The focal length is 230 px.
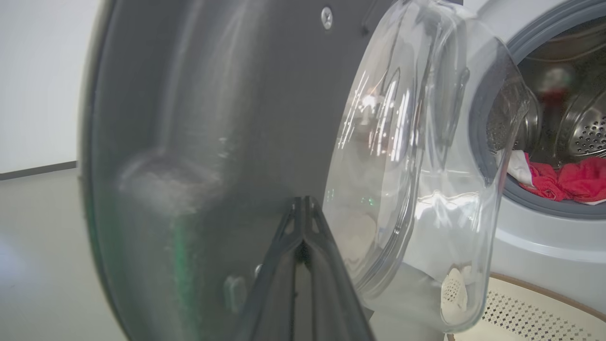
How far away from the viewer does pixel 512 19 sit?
0.32 metres

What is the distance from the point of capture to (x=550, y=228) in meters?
0.41

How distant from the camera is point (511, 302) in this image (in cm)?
49.3

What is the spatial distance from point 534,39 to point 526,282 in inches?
18.44

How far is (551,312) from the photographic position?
0.45 m

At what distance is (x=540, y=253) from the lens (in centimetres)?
42.5

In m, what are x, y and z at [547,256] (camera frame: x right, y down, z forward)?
(0.471, 0.142, 0.420)

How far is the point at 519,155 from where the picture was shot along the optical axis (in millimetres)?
447

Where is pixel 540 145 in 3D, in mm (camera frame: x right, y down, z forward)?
(455, -72, 421)

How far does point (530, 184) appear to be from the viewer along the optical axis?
41.5 centimetres

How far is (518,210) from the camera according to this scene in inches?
17.03

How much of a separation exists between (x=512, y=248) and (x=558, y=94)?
299 mm

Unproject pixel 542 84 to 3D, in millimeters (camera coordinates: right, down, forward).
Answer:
(397, -164, 360)

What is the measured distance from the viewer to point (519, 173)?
43.1cm
